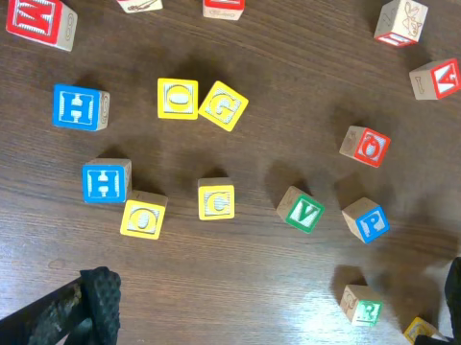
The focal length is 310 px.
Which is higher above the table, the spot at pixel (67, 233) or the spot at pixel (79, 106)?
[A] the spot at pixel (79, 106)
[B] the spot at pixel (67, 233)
A
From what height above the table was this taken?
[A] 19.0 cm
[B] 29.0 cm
B
